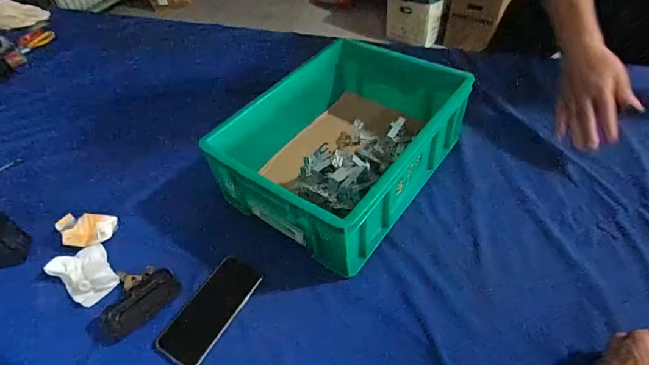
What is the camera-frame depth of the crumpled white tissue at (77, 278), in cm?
60.3
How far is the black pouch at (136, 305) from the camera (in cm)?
55.8
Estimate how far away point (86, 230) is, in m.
0.632
